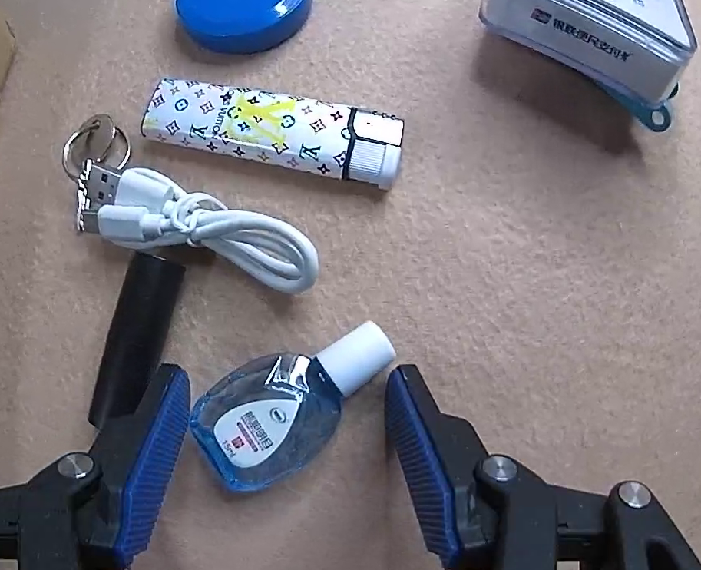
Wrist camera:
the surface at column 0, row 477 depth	12.3 cm
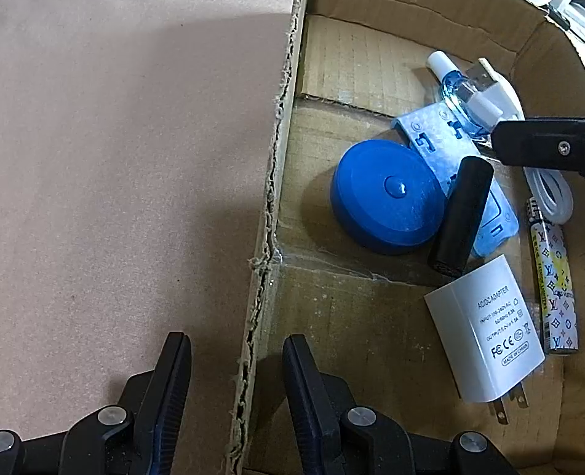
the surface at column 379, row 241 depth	14.2 cm
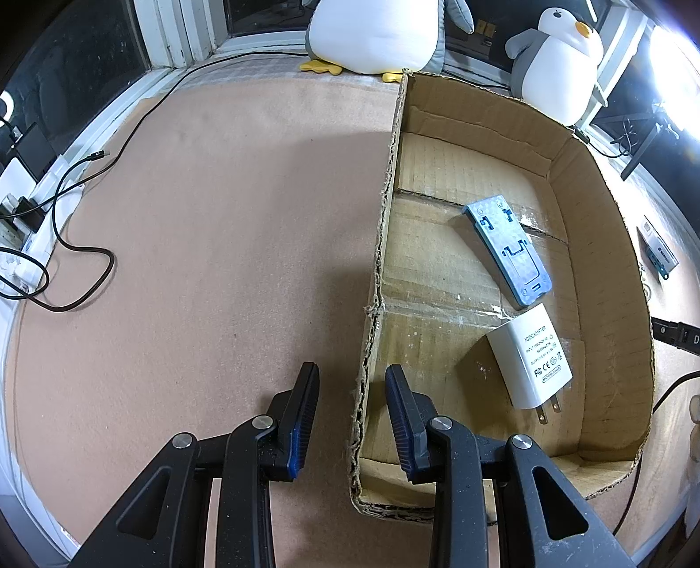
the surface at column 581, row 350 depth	13.4 cm
